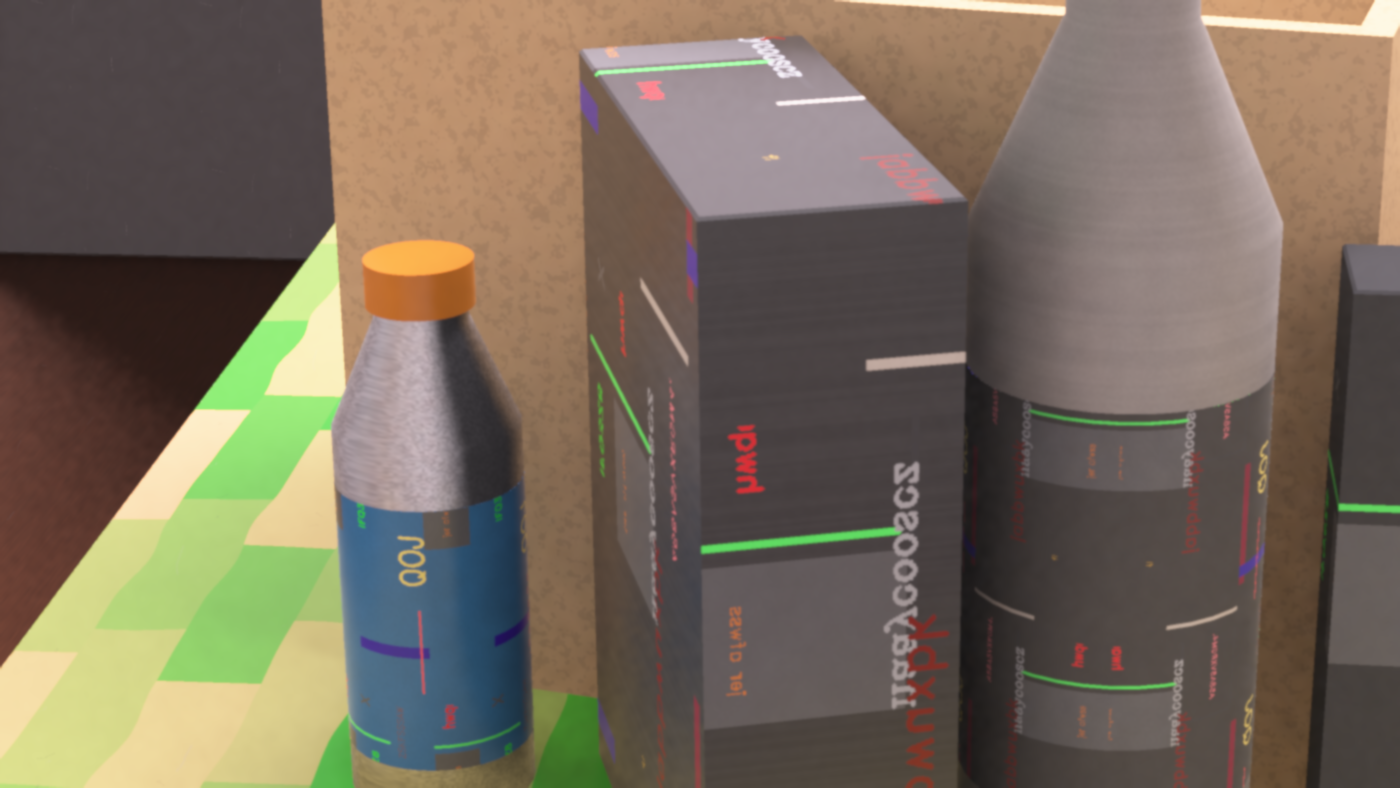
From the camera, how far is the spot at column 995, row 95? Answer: About 780mm.
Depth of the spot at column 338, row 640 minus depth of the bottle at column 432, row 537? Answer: About 139mm.
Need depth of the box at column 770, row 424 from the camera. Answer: About 656mm.
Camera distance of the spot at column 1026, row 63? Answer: About 774mm.
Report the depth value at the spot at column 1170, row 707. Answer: About 718mm.
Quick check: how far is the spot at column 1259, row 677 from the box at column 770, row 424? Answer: About 222mm.
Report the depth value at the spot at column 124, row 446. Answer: About 2855mm.
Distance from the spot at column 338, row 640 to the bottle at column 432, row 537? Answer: About 150mm.
